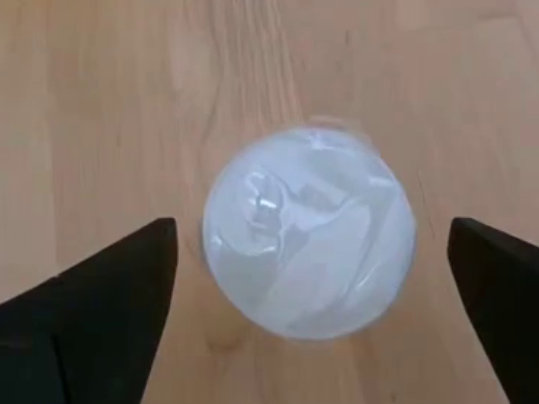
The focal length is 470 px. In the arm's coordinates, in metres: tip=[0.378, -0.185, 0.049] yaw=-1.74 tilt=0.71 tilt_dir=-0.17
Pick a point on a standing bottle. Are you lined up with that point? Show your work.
Standing bottle: pixel (310, 233)
Where the gripper would land if it went straight down: (312, 234)
Offset right in the picture ≈ -0.001 m
Offset up in the picture ≈ -0.001 m
Picture right, in the arm's axes = (cos(yaw), sin(yaw)) = (cos(-1.74), sin(-1.74)) = (-0.168, -0.986)
Picture up, in the arm's axes = (-sin(yaw), cos(yaw)) = (0.986, -0.168)
Move = offset right × picture right + offset up × picture up = -0.001 × (-0.168, -0.986) + (-0.001) × (0.986, -0.168) = (-0.001, 0.001) m
New position = tip + move = (0.378, -0.185) + (-0.001, 0.001) = (0.377, -0.184) m
Length of the move = √((-0.001)² + 0.001²) = 0.001 m
Lined up (within 0.02 m)? 0.001 < 0.02, so yes
